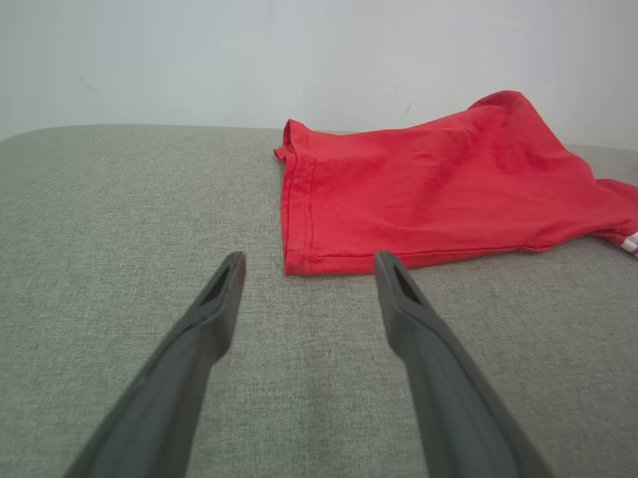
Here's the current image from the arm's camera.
Let me check the distance from the spot at (x=101, y=224) to the spot at (x=82, y=405). Answer in cm. Just the number.

13.1

distance from camera to the spot at (x=82, y=405) (cm)? Just the number.

13.4

Based on this photo, what's the distance between the spot at (x=16, y=207) and the spot at (x=333, y=332) (cm)? Just the number.

25.8

